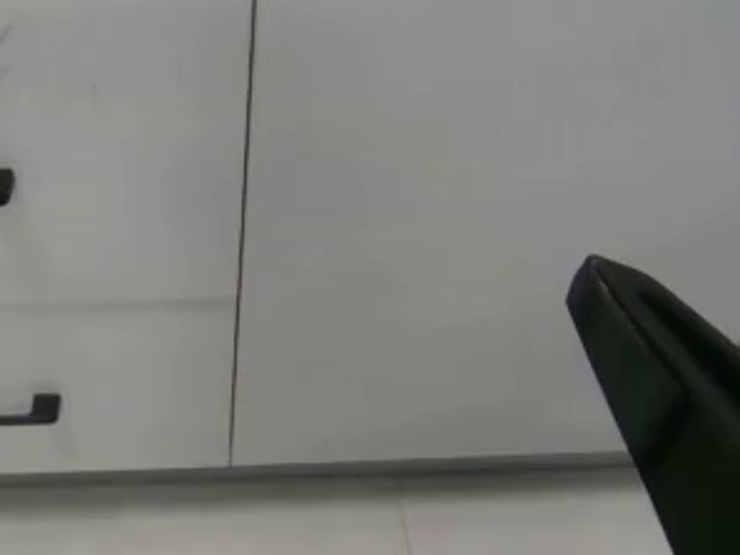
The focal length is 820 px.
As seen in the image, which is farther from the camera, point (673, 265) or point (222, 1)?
point (673, 265)

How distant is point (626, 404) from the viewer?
12.1cm

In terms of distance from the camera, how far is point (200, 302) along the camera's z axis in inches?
21.08

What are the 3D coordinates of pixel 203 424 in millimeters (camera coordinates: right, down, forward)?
(-131, 116, 628)

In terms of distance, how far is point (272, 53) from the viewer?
0.423 metres

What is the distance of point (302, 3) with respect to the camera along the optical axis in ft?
1.343

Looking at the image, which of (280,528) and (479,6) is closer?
(479,6)

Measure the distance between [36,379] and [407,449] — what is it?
1.032 feet

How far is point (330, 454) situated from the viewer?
68.6 cm

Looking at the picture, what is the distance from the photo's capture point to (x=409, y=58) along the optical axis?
1.456 ft

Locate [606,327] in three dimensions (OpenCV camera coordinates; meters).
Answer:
(0.034, 0.008, 0.126)

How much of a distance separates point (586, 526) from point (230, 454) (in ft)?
1.200

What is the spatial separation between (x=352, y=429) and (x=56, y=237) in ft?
0.980

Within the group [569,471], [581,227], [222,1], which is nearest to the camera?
[222,1]

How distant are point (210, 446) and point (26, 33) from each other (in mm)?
372

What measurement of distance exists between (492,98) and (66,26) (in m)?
0.230

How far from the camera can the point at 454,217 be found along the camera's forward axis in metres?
0.527

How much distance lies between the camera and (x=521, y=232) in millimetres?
549

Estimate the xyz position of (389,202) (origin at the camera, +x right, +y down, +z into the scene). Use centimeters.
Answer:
(1.0, -4.5, 50.8)

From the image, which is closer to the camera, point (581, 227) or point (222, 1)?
point (222, 1)

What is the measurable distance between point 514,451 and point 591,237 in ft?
0.800

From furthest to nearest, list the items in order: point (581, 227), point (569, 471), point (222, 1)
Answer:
point (569, 471) > point (581, 227) > point (222, 1)

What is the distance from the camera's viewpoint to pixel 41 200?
45.5 cm
